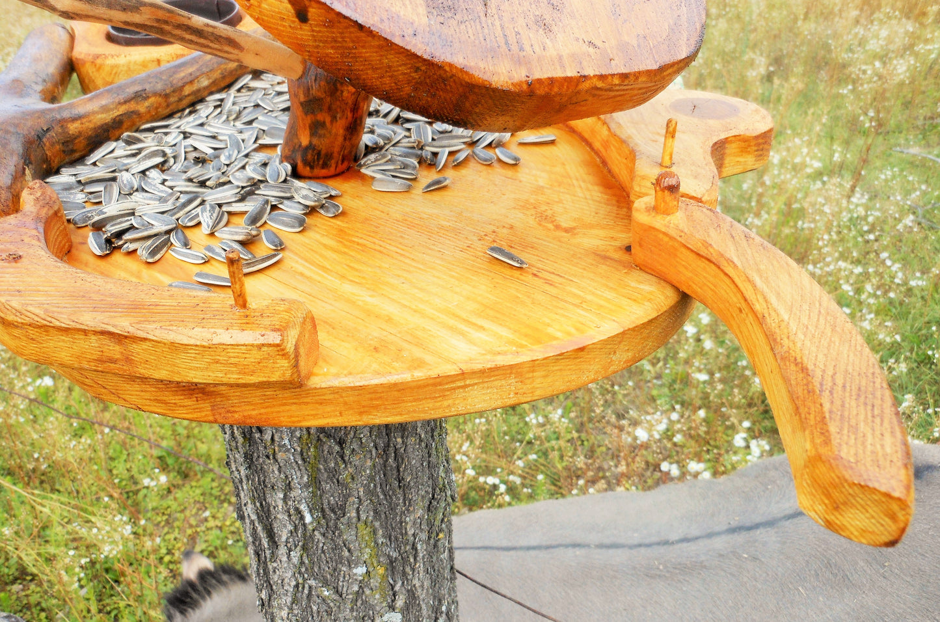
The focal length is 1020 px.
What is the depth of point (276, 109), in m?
0.616
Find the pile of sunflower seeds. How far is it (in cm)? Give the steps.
Position in the image: (242, 175)
Endpoints: (65, 205), (553, 137)
Apparent span = √((553 - 65)² + (205 - 137)²) = 493 px
Physical span ≈ 26.2 cm
Distance from the camera = focal length · physical span / apparent span = 1020 · 26.2 / 493 = 54.2 cm
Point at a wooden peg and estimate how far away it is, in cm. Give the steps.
Position in the image: (323, 124)
Endpoints: (316, 177), (329, 74)
Apparent span = √((329 - 316)² + (177 - 74)²) = 104 px
Physical span ≈ 5.3 cm
Distance from the camera = focal length · physical span / apparent span = 1020 · 5.3 / 104 = 52.0 cm
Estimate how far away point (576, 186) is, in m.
0.539
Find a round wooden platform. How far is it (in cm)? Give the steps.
Position in the image: (434, 297)
Endpoints: (63, 372), (674, 287)
Apparent span = √((674 - 63)² + (372 - 287)²) = 617 px
Physical span ≈ 26.4 cm
Distance from the camera = focal length · physical span / apparent span = 1020 · 26.4 / 617 = 43.6 cm
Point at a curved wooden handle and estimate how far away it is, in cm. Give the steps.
Position in the image: (793, 365)
Endpoints: (675, 187), (906, 525)
Apparent span = √((906 - 675)² + (525 - 187)²) = 409 px
Physical span ≈ 15.5 cm
Distance from the camera = focal length · physical span / apparent span = 1020 · 15.5 / 409 = 38.7 cm
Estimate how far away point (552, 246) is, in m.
0.477
